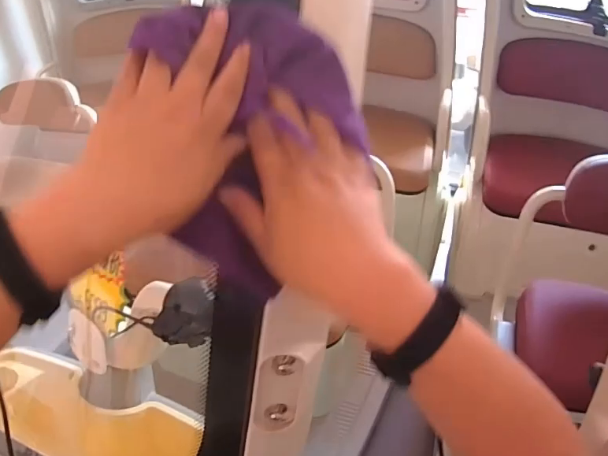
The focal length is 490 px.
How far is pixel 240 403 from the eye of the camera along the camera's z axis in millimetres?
402

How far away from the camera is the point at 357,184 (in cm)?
32.6

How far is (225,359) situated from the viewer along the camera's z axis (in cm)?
38.9

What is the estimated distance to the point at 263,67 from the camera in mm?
316

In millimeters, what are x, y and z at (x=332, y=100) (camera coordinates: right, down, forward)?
(22, -90, 337)

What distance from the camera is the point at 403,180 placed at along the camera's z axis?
1478mm

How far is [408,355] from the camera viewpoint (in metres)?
0.29

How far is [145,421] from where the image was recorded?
689 mm

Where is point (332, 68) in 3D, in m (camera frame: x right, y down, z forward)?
(0.022, -0.112, 0.329)

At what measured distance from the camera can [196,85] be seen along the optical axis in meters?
0.30

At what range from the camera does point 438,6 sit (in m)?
1.44

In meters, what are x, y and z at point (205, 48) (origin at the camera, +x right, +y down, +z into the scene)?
(-0.063, -0.121, 0.304)
